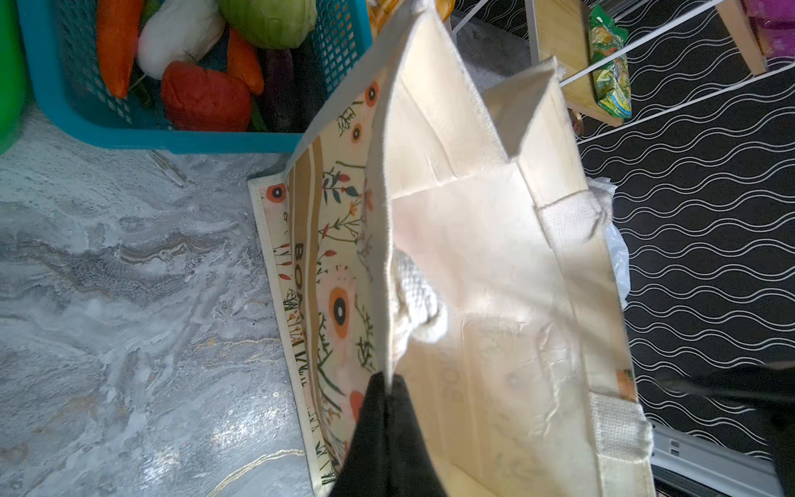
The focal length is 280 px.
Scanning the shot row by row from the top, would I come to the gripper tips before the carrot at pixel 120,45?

no

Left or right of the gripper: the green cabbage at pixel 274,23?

left

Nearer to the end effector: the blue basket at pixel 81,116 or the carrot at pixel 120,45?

the blue basket

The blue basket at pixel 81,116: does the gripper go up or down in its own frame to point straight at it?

up

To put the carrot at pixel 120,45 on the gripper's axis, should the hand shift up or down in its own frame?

up

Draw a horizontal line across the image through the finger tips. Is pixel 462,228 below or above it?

above

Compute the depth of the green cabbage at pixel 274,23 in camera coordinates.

10.6in

